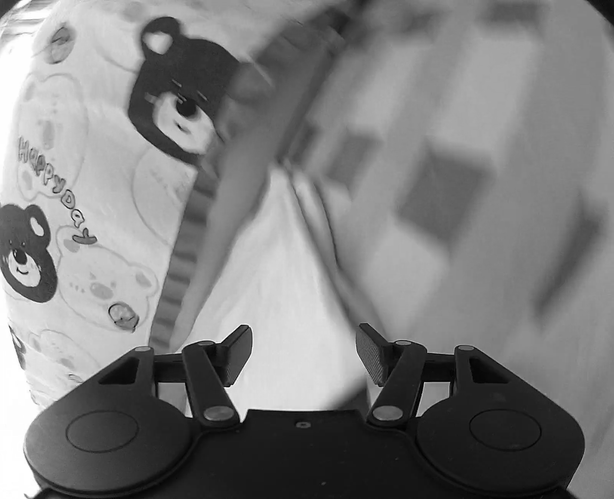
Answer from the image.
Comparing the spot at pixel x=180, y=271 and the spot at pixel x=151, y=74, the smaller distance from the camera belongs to the spot at pixel x=151, y=74.
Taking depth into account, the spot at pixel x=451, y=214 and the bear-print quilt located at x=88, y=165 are 0.51 m apart.
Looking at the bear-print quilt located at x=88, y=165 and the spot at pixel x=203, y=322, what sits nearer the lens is the bear-print quilt located at x=88, y=165.
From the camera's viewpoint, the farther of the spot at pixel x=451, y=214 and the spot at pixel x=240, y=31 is the spot at pixel x=240, y=31.
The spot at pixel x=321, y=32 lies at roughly 0.38 m from the camera.
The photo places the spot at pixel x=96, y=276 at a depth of 0.45 m.
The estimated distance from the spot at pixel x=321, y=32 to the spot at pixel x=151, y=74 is 0.30 m.
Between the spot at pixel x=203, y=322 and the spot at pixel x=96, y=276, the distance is 0.24 m.
